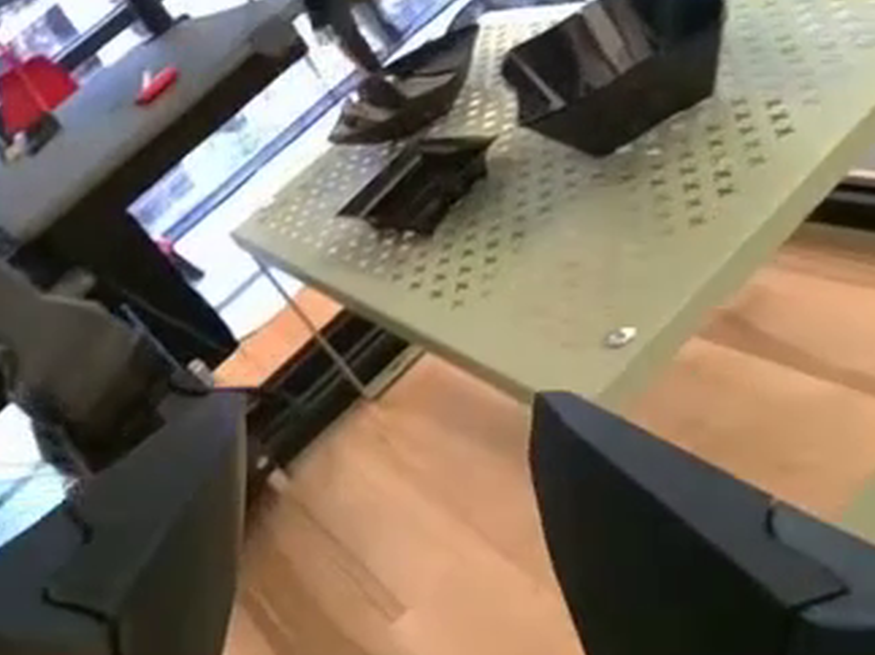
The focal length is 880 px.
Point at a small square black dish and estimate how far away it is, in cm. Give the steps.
Location: (404, 201)
Edges: (377, 229), (471, 135)
Span in the image = sqrt((471 - 377)^2 + (229 - 135)^2) = 133 px
Real span ≈ 6.2 cm
Distance = focal length * real span / span in the image = 880 * 6.2 / 133 = 41.0 cm
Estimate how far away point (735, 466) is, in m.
0.396
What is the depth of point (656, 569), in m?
0.074
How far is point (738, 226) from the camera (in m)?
0.282
